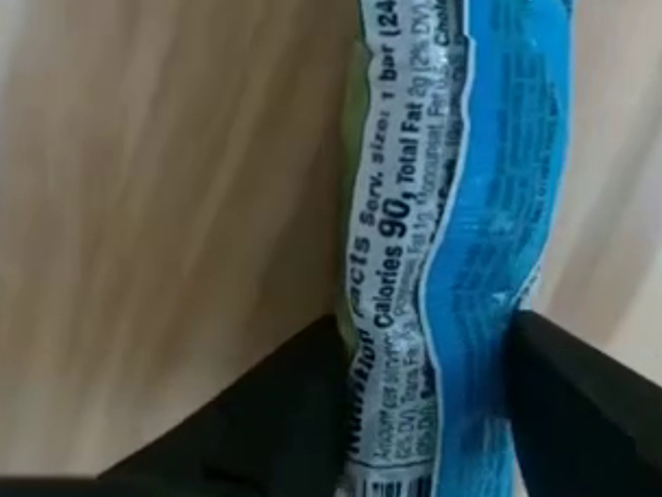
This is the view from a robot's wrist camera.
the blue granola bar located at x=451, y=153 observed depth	0.08 meters
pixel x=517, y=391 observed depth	0.09 meters
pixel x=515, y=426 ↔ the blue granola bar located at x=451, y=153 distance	0.04 meters
